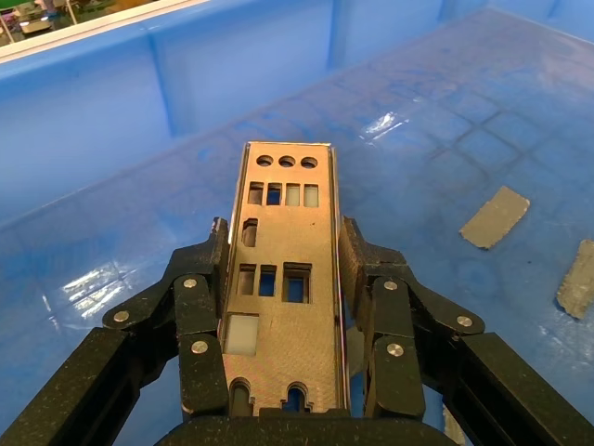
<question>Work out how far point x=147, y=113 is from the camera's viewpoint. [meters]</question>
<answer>0.214 m.</answer>
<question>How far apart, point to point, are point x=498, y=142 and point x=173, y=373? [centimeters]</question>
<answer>22.3 cm.</answer>
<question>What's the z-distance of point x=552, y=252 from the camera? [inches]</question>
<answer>7.9 in.</answer>
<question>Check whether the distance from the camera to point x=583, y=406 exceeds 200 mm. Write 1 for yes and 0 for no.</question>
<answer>0</answer>
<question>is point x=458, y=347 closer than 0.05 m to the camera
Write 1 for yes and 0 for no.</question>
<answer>0</answer>
